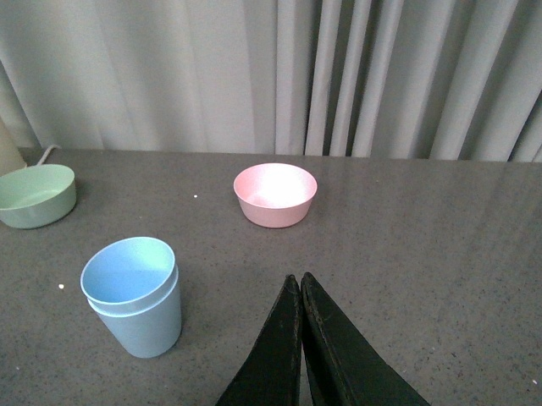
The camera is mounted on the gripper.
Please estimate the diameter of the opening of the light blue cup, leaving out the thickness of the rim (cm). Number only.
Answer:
7.2
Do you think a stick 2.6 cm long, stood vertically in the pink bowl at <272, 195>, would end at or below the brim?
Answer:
Yes.
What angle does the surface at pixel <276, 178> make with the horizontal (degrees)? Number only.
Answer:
57
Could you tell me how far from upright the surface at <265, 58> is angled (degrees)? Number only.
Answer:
6
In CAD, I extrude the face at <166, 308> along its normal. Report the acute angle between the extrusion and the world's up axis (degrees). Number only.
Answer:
84
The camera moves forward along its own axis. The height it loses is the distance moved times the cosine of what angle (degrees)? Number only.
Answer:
56
